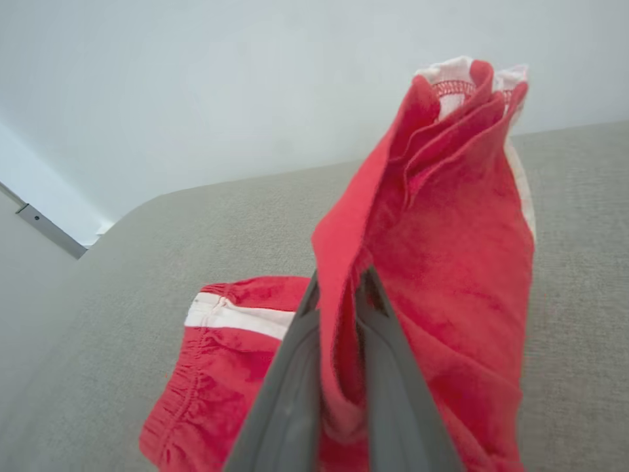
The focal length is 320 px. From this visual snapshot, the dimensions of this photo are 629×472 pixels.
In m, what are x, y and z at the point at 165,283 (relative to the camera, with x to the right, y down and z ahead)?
(-0.161, 0.052, 0.368)

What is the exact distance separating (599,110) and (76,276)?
2.574 ft

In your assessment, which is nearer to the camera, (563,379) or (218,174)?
(563,379)

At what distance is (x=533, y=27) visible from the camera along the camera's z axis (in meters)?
0.365

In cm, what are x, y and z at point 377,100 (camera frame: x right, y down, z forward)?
(9.9, -21.1, 50.8)

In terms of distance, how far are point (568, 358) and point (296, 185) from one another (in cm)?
33.7

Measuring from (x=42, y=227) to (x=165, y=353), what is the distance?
110.6cm

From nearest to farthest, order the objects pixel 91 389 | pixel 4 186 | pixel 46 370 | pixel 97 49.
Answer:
pixel 91 389, pixel 46 370, pixel 97 49, pixel 4 186

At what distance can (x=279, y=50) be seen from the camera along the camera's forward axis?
1.710ft

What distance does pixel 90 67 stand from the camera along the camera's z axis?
27.92 inches

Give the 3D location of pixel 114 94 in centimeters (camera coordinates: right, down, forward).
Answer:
(-41.2, -29.3, 73.3)

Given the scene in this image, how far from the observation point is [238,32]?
1.735 ft

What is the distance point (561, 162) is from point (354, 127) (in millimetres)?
356

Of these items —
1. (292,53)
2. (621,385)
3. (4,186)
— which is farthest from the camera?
(4,186)

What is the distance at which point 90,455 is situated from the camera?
25.4 cm

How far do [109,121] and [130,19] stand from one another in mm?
280

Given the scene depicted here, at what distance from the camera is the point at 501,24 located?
37.8cm

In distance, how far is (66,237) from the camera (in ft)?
3.818

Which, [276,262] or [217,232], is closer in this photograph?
[276,262]

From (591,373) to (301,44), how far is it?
1.737 feet

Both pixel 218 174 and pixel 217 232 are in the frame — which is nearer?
pixel 217 232

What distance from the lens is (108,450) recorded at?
0.815 ft

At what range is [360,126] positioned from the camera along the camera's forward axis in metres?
0.550
